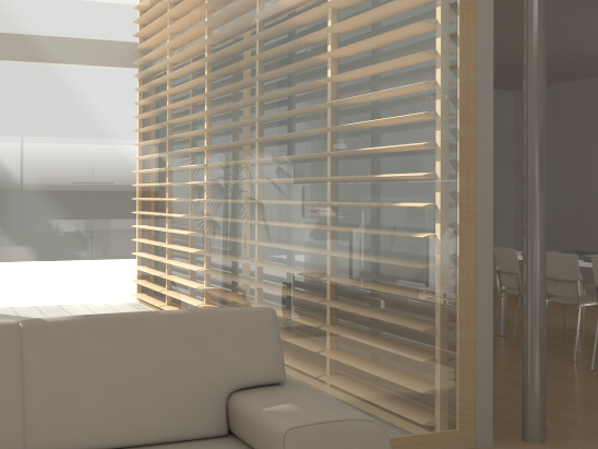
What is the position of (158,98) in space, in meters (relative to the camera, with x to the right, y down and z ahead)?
(-0.60, -0.54, 4.17)

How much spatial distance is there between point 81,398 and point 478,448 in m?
2.32

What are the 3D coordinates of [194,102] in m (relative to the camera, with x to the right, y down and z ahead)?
(-0.45, -0.53, 4.23)

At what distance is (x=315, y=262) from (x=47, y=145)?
128cm

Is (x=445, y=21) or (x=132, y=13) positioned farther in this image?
(x=445, y=21)

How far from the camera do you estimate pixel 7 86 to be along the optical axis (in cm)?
395

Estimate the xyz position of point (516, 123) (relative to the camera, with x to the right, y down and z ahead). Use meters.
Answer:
(2.98, -1.38, 13.05)

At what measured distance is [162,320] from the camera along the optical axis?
11.1ft

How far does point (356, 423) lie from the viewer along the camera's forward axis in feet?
9.77

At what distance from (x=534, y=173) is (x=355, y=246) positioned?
1039 mm

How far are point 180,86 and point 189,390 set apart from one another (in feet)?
4.79

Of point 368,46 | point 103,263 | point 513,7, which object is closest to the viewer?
point 103,263

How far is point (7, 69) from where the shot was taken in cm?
395

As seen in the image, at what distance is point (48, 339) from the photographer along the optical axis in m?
3.23

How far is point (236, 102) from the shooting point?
4.30 metres

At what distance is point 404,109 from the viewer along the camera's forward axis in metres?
4.60

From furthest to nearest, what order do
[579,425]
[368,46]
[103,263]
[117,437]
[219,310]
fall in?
[579,425] > [368,46] > [103,263] > [219,310] > [117,437]

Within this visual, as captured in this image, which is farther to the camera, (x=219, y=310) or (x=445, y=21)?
(x=445, y=21)

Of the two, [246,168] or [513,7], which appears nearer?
[246,168]

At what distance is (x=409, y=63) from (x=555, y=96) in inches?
320

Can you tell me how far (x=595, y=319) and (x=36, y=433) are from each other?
24.9ft

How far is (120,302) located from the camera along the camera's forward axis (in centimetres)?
414

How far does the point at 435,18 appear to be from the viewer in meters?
4.65
